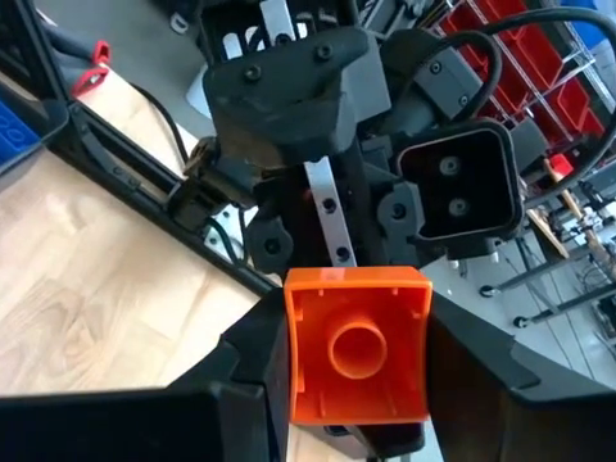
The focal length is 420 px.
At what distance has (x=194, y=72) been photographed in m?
2.297

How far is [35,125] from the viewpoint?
0.407 metres

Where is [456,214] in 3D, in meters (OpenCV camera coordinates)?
(0.068, -0.007, 0.189)

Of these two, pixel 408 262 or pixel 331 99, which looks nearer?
pixel 331 99

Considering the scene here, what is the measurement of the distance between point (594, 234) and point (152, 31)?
10.901 feet

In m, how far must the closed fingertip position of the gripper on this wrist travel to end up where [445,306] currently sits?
0.026

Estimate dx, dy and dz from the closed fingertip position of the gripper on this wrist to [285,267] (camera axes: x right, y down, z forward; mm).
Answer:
(-22, -3, 70)

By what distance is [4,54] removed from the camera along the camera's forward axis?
0.451 metres

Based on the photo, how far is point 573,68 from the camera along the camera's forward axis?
138.66 inches

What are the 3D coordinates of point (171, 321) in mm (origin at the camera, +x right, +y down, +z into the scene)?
(-149, 99, 454)

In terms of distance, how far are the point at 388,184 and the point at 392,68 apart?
89 millimetres

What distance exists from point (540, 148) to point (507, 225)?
12.832 feet

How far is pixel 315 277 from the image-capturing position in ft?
0.309

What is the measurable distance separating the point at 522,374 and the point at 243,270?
497mm

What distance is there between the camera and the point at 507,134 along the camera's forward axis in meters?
0.173

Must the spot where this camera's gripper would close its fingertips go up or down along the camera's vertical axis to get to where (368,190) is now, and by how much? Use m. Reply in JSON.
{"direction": "up", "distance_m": 0.036}

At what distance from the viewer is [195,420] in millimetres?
36

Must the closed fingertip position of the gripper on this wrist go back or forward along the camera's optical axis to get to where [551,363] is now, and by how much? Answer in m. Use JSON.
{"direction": "back", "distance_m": 0.044}

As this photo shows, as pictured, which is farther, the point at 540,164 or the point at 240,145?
the point at 540,164

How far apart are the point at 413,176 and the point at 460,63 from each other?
0.273ft

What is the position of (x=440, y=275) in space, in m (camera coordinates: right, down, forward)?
(1.024, 0.342, 3.175)

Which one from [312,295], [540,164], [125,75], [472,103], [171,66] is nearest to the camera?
[312,295]

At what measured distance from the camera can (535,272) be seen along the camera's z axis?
3.393 m

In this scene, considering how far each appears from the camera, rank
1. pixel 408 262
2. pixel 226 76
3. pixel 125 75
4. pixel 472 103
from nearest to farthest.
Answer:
pixel 226 76, pixel 408 262, pixel 472 103, pixel 125 75

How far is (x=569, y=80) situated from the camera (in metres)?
3.589

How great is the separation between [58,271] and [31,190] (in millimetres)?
92

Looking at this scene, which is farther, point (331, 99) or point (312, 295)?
point (331, 99)
